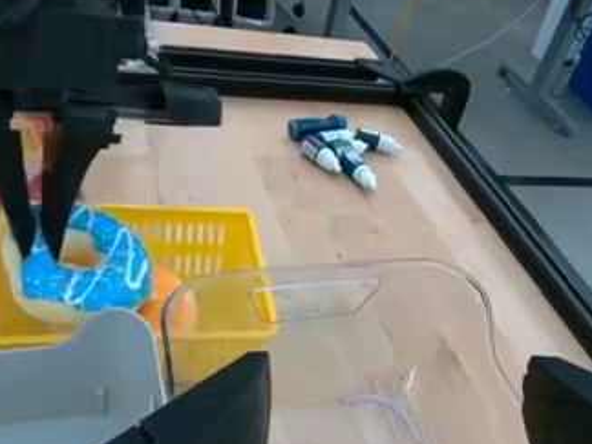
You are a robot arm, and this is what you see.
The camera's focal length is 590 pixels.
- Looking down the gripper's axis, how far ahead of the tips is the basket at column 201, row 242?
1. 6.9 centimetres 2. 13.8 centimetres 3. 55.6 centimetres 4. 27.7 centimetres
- 4
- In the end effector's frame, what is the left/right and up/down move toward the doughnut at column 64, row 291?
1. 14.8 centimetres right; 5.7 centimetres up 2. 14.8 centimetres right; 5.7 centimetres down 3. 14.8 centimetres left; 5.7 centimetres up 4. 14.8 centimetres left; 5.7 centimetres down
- 4
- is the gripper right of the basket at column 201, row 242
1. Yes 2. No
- 1
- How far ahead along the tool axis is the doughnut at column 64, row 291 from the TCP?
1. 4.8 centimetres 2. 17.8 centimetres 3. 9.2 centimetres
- 2
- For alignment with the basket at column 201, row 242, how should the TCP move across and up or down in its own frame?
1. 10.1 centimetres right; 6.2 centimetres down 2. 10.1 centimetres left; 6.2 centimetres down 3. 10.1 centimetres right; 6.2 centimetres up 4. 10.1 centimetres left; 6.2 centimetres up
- 2
